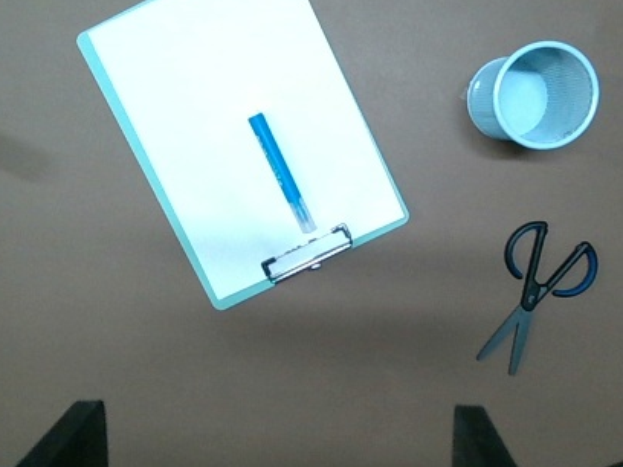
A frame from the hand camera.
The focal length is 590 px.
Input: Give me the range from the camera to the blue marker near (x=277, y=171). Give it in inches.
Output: Depth: 22.9 inches.
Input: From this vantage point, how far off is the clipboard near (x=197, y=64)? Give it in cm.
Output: Around 57.7 centimetres.
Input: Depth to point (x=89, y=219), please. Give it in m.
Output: Approximately 0.604 metres.
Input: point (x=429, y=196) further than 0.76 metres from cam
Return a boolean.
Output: False
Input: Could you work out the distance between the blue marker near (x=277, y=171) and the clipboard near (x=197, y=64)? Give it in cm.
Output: About 13.1 centimetres.
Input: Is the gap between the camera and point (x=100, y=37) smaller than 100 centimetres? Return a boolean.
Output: True
